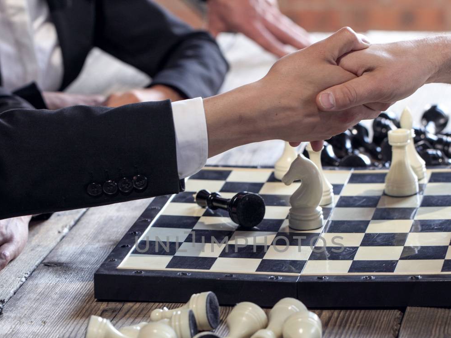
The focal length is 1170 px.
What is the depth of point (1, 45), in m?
1.612
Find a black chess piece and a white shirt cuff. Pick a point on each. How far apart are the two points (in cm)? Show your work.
Black chess piece: pixel (236, 206), depth ≈ 116.6 cm
White shirt cuff: pixel (190, 135), depth ≈ 110.3 cm
Offset in the image plane ≈ 7.7 cm
Depth offset = 116.6 - 110.3 = 6.3 cm
Total distance = sqrt(offset in the image plane^2 + depth offset^2) = sqrt(7.7^2 + 6.3^2) = 9.9 cm
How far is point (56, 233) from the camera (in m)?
1.272
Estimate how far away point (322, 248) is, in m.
1.130
